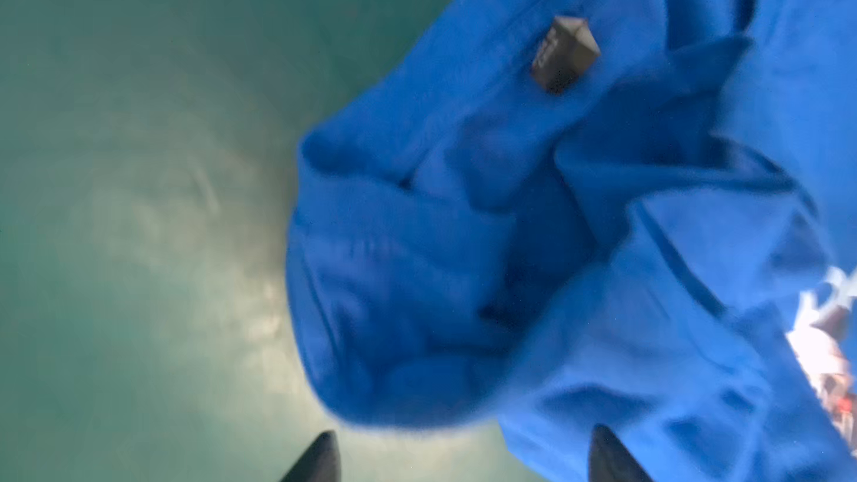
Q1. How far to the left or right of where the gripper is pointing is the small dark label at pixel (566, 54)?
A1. right: 1 in

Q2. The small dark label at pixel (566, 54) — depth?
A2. 4 in

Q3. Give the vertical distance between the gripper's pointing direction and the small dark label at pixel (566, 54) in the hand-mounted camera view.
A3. up: 3 in

